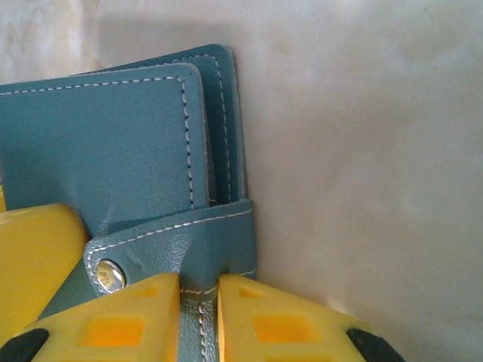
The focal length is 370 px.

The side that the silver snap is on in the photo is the left.
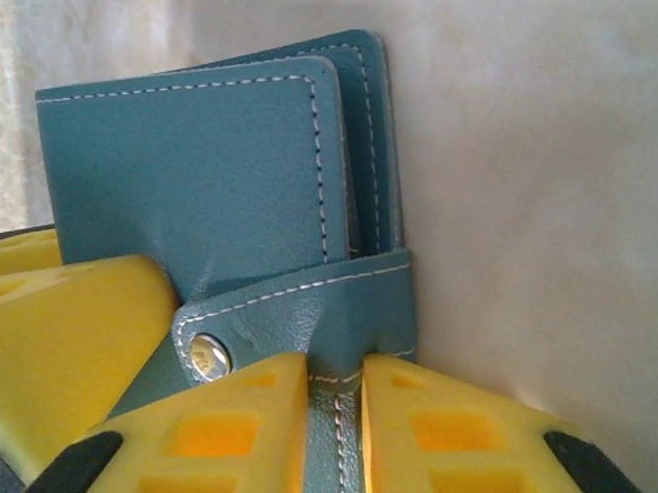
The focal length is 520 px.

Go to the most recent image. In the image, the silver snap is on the left.
